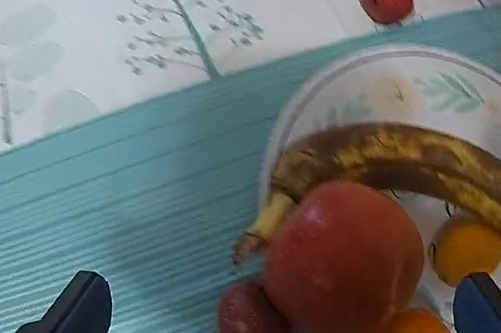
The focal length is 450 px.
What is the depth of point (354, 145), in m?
0.21
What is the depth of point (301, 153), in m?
0.21
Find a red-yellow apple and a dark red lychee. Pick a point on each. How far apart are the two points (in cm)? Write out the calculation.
Red-yellow apple: at (341, 258), depth ≈ 15.7 cm
Dark red lychee: at (250, 317), depth ≈ 17.5 cm
Gap across the image ≈ 4.5 cm
Depth gap = 17.5 - 15.7 = 1.8 cm
Straight-line distance = √(gap across the image² + depth gap²) = √(4.5² + 1.8²) = 4.8 cm
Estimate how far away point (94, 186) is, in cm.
22.2
